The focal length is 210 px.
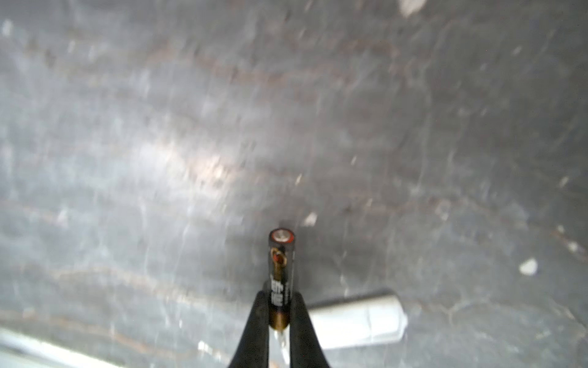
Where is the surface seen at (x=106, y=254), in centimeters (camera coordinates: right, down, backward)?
(-7.8, 2.9, -9.2)

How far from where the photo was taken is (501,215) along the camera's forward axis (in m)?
0.081

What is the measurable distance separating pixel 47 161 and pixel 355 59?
116 millimetres

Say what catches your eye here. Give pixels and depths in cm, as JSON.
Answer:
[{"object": "black battery", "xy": [281, 270], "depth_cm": 8.0}]

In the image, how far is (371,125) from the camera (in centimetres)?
7.1

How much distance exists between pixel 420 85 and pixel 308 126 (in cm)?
3.8

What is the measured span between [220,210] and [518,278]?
0.134m

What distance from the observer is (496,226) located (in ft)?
0.272

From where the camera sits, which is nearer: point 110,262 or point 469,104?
point 469,104

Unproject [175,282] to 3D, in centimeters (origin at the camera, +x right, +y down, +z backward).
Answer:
(-4.9, 4.2, -9.6)

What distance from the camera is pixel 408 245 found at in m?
0.087

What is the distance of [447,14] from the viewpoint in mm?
60

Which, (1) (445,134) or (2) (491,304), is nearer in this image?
(1) (445,134)

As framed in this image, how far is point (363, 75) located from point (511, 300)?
120mm

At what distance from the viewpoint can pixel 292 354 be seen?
6.1 centimetres

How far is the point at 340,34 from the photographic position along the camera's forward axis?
62 millimetres

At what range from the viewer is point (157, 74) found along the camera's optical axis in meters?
0.067
